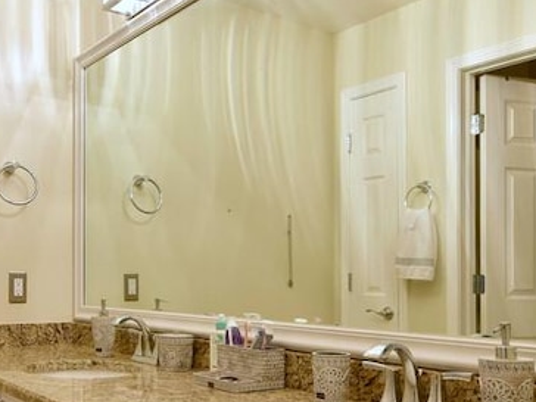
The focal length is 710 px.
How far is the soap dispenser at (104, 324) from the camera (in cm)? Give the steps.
Opposite edges: (103, 299), (103, 355)
Actual size ~ 19.5 cm
Size in the image = 355 - 299 = 56 px
Distance = focal length * actual size / size in the image = 710 * 19.5 / 56 = 247.2 cm
